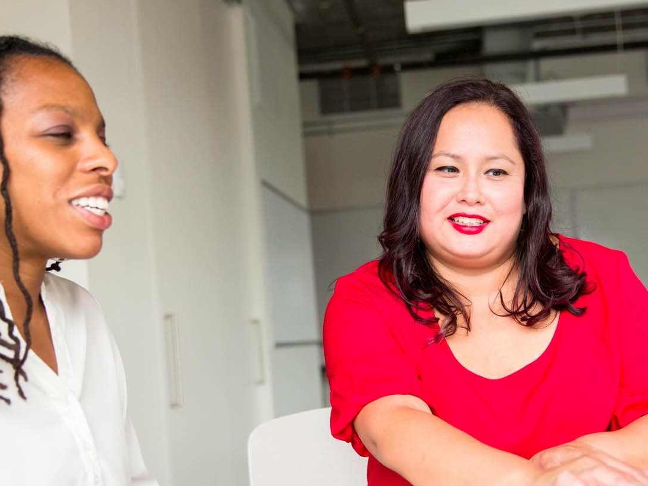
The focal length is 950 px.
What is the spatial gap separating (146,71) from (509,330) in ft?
7.28

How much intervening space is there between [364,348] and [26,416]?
0.58m

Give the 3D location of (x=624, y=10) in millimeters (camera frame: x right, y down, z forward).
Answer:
(2775, -2149, 8600)

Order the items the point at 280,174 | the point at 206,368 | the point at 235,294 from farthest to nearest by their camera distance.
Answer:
the point at 280,174 → the point at 235,294 → the point at 206,368

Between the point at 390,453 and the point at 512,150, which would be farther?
the point at 512,150

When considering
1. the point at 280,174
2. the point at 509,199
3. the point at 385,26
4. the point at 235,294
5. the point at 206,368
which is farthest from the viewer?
the point at 385,26

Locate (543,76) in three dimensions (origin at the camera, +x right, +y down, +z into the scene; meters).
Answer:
(2.10, -1.59, 8.96)

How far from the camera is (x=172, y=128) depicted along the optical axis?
3.85 m

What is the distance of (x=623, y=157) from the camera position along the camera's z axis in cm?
953

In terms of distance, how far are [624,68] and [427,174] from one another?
8.37m

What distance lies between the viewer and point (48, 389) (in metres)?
1.32

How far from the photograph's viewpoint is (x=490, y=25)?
7515 mm

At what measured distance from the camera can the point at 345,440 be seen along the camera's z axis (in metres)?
1.62

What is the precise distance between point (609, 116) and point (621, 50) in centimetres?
132

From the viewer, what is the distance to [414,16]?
4.44m

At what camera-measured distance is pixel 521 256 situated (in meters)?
1.82

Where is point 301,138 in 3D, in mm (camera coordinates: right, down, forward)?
(-176, -825, 7545)

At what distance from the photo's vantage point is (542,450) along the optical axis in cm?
148

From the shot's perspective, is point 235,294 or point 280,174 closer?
point 235,294

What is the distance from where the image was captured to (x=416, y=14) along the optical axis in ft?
14.6

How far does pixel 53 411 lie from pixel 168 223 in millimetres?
2396

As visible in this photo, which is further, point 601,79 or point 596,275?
point 601,79

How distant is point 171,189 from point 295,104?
351 cm
